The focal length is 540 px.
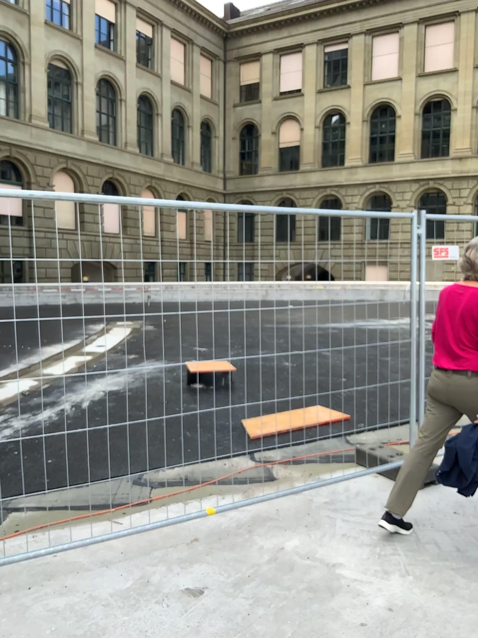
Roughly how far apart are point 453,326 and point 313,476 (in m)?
1.66

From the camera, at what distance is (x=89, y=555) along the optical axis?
2955 millimetres

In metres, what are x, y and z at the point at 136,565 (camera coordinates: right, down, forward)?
(-0.55, 1.32, 2.85)

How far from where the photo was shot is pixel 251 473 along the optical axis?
4.12 meters

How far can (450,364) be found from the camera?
306 centimetres

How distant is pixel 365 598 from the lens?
2.55 metres

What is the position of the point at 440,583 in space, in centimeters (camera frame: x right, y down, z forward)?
(100, 132, 266)

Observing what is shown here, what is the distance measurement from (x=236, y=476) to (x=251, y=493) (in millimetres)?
328

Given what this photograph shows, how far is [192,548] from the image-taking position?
9.91 feet

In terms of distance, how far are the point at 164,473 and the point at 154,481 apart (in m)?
0.13

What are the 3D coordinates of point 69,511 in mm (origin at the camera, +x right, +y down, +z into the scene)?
(-1121, 1274, 3523)

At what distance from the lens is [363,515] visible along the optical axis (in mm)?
3408

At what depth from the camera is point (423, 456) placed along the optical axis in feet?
10.0

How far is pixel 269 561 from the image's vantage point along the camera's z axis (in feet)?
9.49

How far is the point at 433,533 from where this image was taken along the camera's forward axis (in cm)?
315
